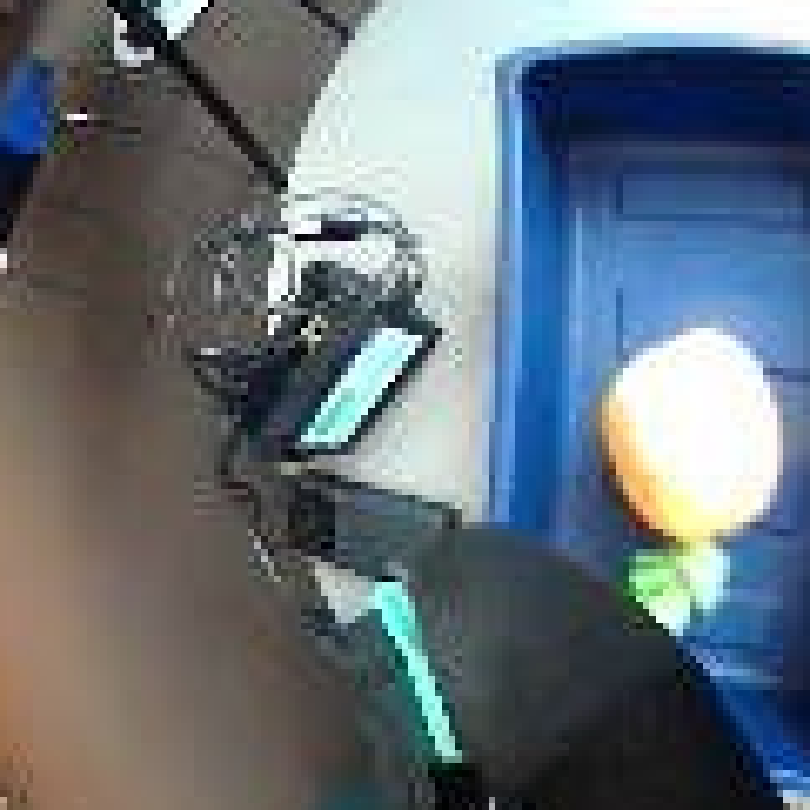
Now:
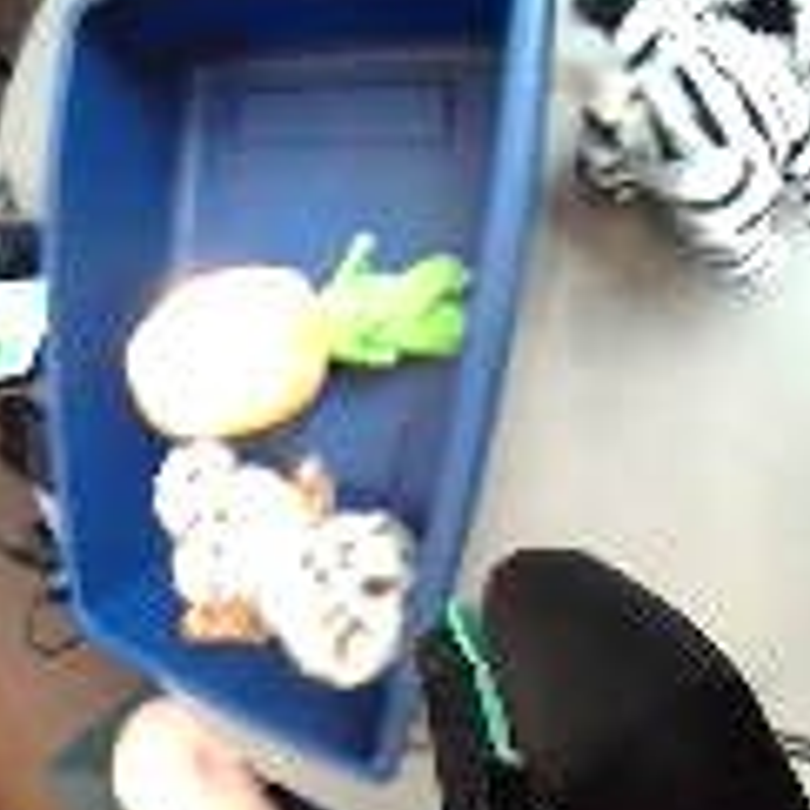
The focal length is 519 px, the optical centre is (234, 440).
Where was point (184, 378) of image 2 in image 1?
[644, 412]
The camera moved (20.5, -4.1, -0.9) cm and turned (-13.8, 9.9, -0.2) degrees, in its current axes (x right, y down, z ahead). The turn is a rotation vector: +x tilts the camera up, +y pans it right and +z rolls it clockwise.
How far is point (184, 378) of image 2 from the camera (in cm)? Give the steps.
Match in image 1: (644, 412)
Lens distortion: too large to triangulate
Depth by eye ≈ 26.7 cm
